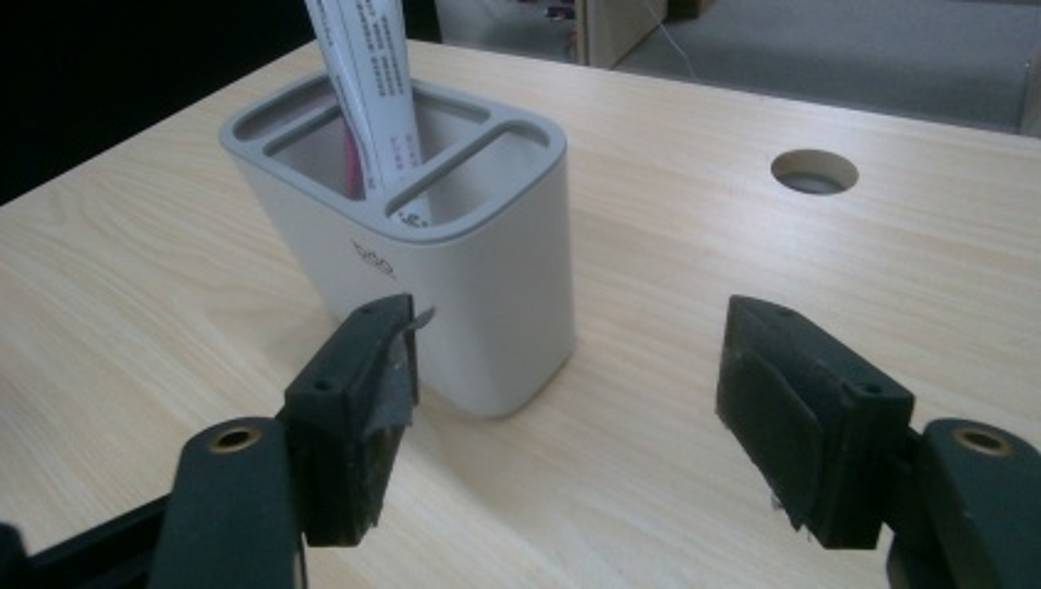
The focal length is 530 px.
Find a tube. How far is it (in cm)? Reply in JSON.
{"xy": [369, 74], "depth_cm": 21.1}
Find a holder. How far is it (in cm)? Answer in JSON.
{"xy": [467, 295], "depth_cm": 17.8}
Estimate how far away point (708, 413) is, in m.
0.23
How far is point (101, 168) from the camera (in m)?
0.46
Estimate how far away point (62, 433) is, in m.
0.27
